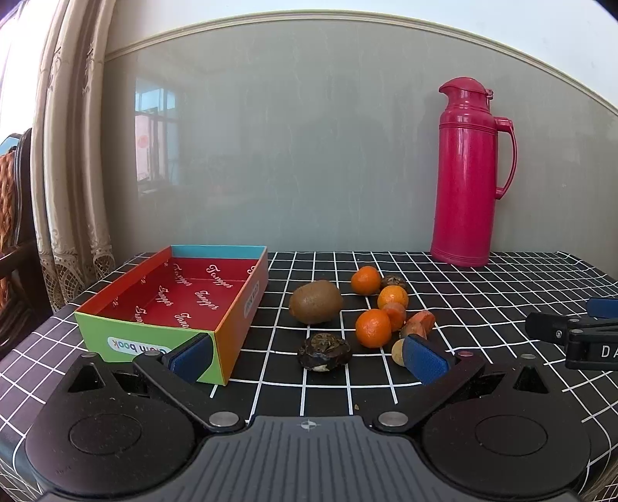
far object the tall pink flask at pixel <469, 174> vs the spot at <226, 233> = spot at <226, 233>
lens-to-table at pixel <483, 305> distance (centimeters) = 37.4
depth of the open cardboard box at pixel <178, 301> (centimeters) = 38.1
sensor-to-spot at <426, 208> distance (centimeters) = 61.1
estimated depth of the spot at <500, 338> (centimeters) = 29.4
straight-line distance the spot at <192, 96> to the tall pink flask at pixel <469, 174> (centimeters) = 61.6
